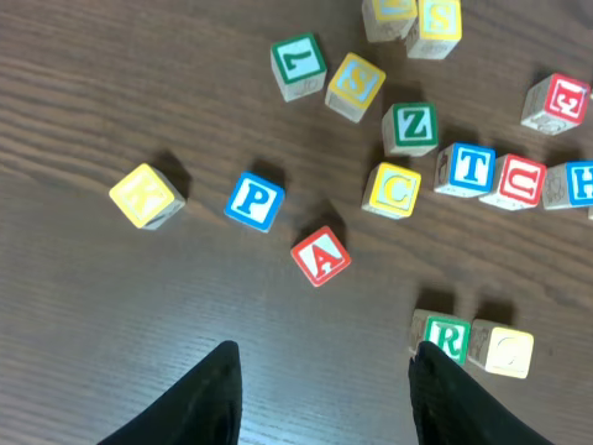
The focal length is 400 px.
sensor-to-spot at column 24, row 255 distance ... 284mm
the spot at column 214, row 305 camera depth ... 285mm
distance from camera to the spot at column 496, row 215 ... 293mm
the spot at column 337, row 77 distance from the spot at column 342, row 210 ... 92mm
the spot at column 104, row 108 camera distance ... 292mm
